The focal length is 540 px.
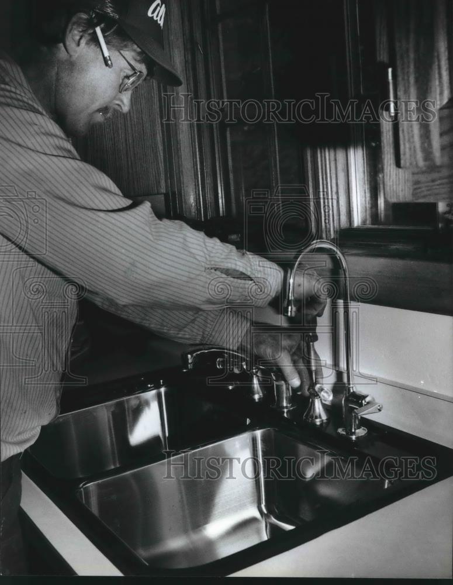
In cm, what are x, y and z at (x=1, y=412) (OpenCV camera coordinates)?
(-36, 19, 86)

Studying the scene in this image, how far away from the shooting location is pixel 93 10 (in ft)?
2.79

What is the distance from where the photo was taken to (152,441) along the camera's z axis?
108cm

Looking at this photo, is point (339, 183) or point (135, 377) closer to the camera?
point (339, 183)

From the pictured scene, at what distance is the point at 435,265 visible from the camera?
781 millimetres

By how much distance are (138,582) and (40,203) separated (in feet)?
1.86

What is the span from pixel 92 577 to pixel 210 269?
0.47 metres

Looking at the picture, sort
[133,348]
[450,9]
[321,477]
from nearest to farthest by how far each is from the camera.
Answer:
[450,9] < [321,477] < [133,348]

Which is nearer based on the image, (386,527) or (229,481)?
(386,527)

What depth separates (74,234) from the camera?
846 millimetres

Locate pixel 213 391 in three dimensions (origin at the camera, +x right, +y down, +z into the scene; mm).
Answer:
(-25, 194, 1069)

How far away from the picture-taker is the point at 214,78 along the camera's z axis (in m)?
0.87

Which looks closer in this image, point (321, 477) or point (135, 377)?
point (321, 477)

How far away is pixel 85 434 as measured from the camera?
3.45 ft

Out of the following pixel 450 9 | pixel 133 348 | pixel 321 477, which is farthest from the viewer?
pixel 133 348

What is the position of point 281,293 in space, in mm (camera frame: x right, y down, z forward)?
(89, 1, 875)

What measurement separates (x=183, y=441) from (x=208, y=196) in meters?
0.49

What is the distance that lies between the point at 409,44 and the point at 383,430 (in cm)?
58

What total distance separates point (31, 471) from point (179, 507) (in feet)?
0.83

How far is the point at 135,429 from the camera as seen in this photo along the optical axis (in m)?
1.09

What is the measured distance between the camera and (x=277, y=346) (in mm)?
938

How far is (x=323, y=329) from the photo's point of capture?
919mm

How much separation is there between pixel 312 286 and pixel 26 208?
1.54 feet
